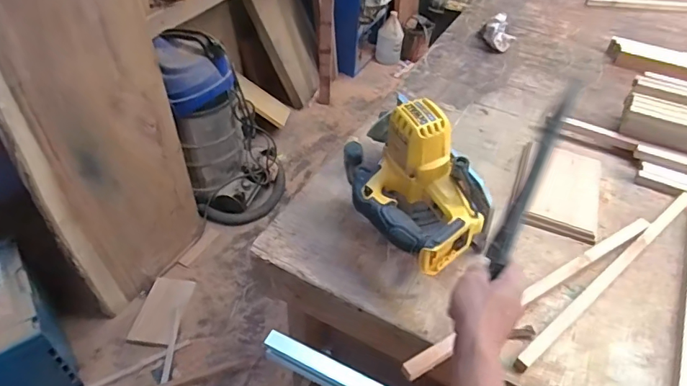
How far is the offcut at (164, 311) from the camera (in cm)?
153.3
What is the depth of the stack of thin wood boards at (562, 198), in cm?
83.1
